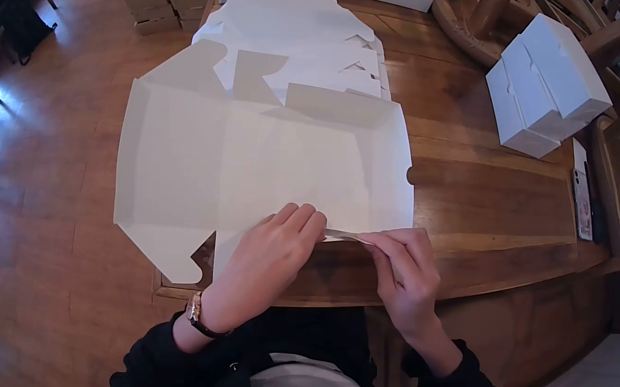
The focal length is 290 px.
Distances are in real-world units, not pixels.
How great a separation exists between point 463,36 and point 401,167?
14.61 inches

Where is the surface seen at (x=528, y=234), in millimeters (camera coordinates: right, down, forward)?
(391, 74, 395)

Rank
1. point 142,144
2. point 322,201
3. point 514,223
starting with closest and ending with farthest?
point 142,144
point 322,201
point 514,223

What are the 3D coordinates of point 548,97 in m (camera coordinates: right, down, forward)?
(0.380, -0.147, 0.312)

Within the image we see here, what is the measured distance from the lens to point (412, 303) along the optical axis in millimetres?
251

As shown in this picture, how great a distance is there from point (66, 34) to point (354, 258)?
2.548m

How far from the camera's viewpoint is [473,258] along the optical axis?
1.235 feet

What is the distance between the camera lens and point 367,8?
1.614 feet

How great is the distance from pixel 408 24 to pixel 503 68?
0.215 m

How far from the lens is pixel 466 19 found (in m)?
0.451

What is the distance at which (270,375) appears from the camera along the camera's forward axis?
1.053 ft

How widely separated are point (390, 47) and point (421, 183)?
0.265 meters

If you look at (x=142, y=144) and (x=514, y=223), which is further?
(x=514, y=223)

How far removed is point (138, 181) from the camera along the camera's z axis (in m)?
0.267

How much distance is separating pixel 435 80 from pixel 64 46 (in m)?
2.351

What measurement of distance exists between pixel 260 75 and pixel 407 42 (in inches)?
13.09

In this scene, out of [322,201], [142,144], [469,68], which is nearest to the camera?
[142,144]

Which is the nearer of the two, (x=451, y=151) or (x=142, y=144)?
(x=142, y=144)

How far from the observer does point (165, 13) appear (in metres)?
1.200

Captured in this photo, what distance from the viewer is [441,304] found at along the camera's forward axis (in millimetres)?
597

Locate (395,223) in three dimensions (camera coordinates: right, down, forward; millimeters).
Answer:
(99, 35, 323)

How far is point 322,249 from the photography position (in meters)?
0.347

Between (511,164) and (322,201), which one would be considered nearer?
(322,201)
